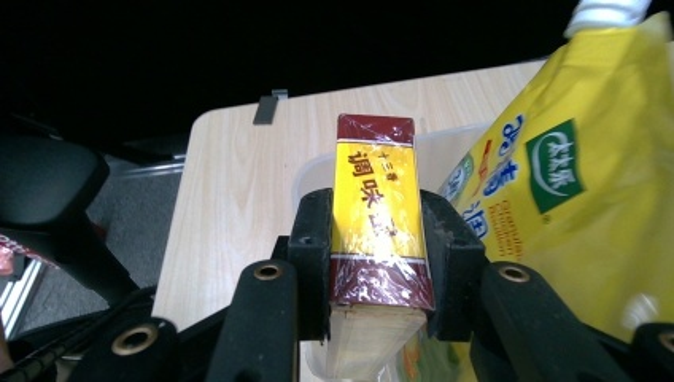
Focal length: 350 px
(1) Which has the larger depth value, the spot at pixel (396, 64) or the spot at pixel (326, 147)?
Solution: spot at pixel (396, 64)
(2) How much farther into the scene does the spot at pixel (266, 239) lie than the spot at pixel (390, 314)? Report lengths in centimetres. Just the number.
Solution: 22
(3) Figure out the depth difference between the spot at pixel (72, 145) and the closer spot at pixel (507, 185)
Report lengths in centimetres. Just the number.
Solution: 18
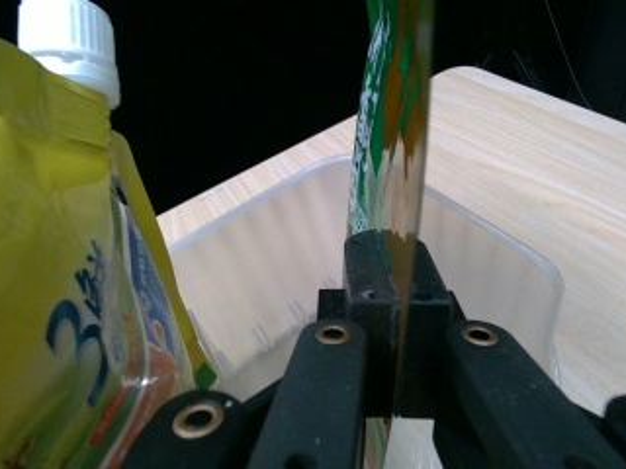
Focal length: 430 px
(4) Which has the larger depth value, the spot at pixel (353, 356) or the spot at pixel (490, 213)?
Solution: spot at pixel (490, 213)
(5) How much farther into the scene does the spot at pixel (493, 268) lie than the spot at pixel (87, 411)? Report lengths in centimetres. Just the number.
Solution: 8
